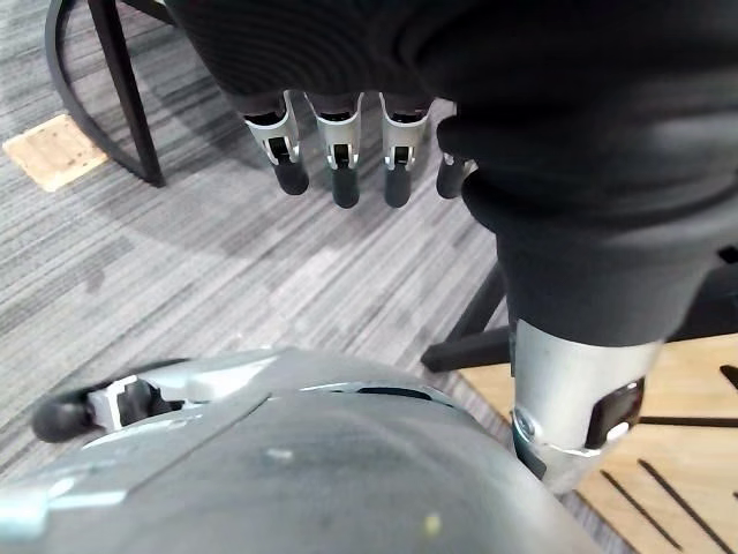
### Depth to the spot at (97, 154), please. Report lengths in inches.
22.7 inches.

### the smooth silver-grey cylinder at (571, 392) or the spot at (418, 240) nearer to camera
The smooth silver-grey cylinder at (571, 392).

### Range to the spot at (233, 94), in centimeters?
9.7 centimeters.

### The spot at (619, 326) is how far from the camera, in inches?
2.8 inches.

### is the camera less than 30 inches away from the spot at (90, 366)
Yes.

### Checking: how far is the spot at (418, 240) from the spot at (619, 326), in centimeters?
68.6 centimeters.

